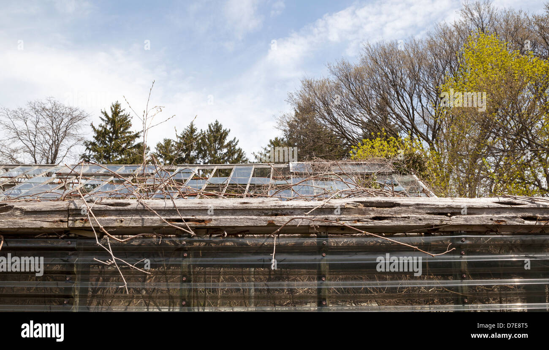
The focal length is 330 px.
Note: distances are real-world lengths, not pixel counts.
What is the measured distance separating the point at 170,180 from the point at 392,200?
8.83 ft

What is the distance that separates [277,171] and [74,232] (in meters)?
6.38

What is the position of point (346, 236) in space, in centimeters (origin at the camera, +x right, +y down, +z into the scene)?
(85, 73, 395)

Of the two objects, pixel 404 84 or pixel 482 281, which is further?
pixel 404 84

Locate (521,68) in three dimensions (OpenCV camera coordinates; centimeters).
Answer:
(1099, -475, 1480)

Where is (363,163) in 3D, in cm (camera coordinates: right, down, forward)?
(263, -35, 981)

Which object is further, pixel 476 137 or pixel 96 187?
pixel 476 137

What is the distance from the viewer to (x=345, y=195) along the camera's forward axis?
484cm

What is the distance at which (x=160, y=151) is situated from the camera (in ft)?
109

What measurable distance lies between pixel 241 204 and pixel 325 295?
1.44 m

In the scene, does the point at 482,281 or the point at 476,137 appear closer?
the point at 482,281

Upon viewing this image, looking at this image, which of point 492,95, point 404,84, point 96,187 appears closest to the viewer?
point 96,187

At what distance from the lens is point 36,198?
4.32 m

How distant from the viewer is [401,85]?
26078 mm

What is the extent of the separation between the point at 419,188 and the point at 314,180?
8.94 feet

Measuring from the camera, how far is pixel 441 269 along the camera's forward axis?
3.89m

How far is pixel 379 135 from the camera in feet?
83.9

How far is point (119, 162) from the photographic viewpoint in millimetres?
30875

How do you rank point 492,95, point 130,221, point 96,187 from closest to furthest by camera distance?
point 130,221 < point 96,187 < point 492,95

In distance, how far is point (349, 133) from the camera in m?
27.0

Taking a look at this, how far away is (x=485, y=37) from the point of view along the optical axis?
57.2ft

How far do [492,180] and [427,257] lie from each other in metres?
13.0

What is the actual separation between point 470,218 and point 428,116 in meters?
23.9
